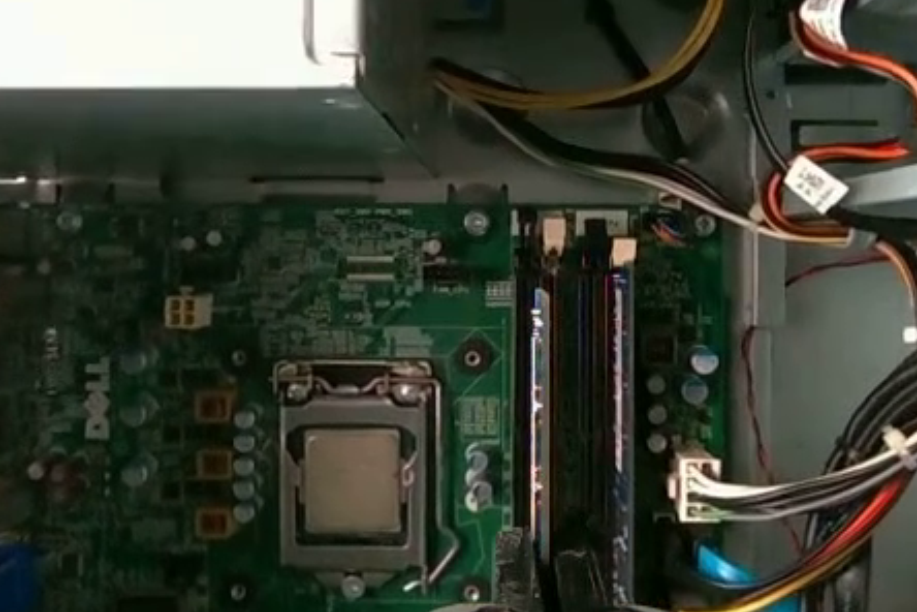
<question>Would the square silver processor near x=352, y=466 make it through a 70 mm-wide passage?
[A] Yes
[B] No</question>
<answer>[A] Yes</answer>
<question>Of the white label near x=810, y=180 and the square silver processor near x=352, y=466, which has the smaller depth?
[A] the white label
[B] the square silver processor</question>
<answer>[A] the white label</answer>
